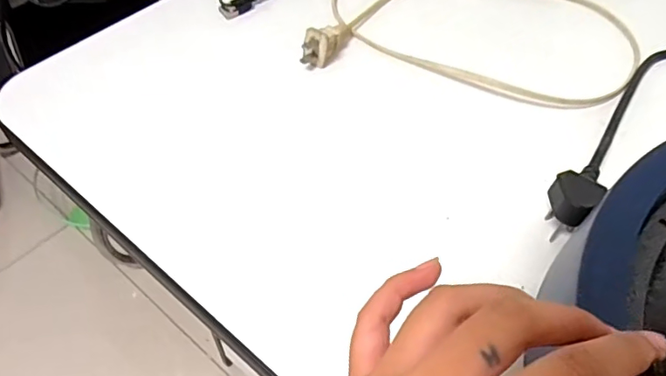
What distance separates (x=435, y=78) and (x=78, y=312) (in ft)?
3.339

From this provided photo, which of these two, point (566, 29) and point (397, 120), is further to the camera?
point (566, 29)

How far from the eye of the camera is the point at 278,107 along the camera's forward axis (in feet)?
1.294

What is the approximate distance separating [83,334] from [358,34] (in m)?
0.972

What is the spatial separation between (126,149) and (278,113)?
110mm

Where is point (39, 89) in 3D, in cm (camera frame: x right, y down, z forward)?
(-21.2, -7.1, 38.0)

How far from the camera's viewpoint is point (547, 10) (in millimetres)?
482

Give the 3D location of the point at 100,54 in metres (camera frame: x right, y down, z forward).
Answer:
(-0.178, -0.102, 0.403)

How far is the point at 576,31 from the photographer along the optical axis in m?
0.457

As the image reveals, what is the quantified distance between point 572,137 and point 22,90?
39.1 cm

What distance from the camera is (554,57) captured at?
437 millimetres

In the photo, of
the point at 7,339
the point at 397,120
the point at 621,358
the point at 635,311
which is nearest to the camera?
the point at 621,358

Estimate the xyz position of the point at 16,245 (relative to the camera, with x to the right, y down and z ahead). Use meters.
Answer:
(-0.864, 0.156, 1.410)

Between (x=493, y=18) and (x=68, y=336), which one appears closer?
(x=493, y=18)

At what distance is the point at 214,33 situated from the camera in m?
0.432

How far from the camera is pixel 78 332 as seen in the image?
1.099 metres

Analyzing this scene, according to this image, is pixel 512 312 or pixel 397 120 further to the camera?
pixel 397 120

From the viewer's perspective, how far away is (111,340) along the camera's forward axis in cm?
111.5

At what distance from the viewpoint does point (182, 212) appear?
0.331m

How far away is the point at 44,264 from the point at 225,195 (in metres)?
0.984

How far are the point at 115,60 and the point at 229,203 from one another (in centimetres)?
15.4

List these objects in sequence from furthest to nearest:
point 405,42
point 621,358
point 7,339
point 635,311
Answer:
point 7,339 → point 405,42 → point 635,311 → point 621,358

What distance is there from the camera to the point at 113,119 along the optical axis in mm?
369
